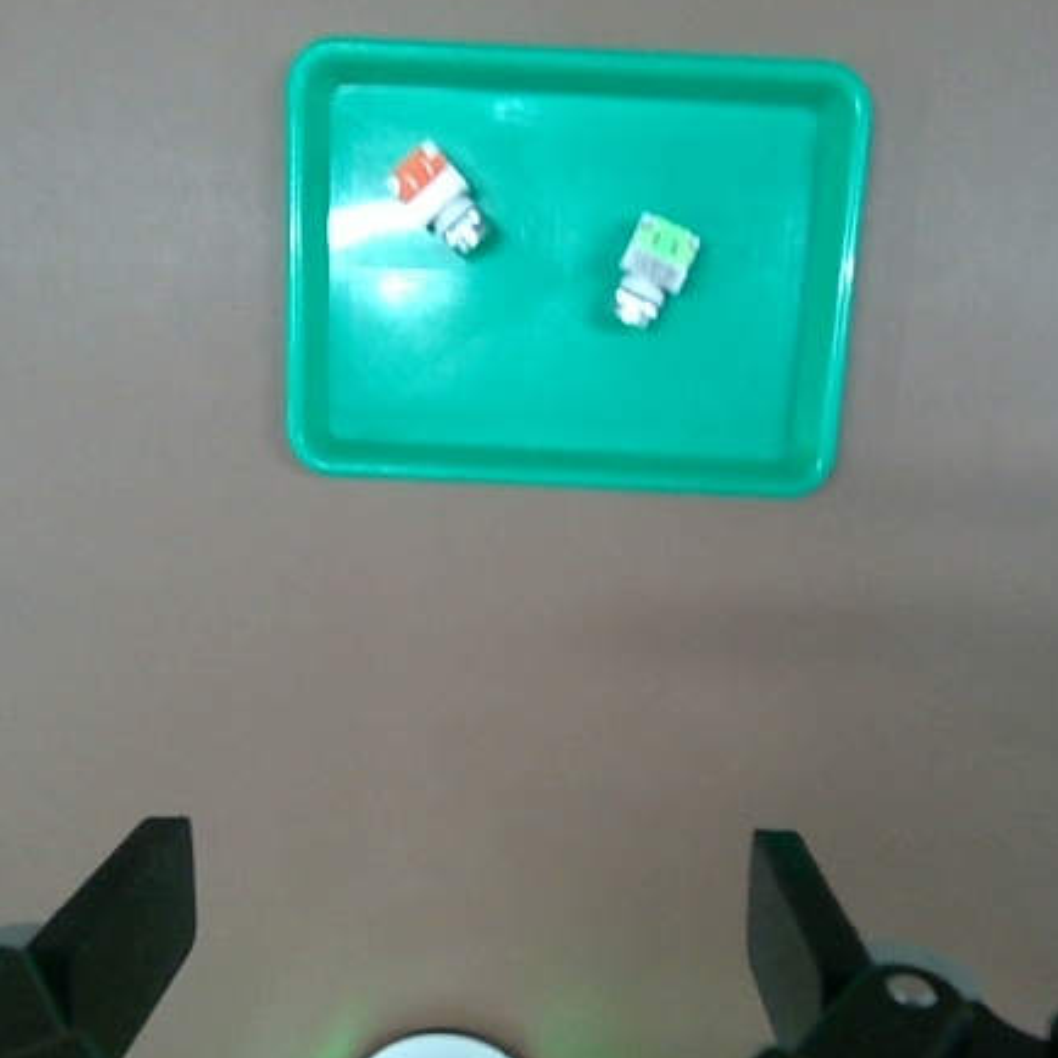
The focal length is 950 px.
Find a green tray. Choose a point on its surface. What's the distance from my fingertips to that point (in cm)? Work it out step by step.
Where the fingertips would meet: at (472, 884), depth ≈ 16.4 cm
Green tray: at (488, 364), depth ≈ 59.3 cm
Ahead = object depth - fingertip depth = 59.3 - 16.4 = 42.9 cm
Right of the fingertips ≈ -1.7 cm
Down from the fingertips ≈ -16.4 cm
Straight-line distance = √(ahead² + right² + down²) = √(42.9² + (-1.7)² + (-16.4)²) = 46.0 cm
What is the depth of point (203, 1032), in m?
0.692
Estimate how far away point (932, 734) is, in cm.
64.4
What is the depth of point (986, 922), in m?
0.674
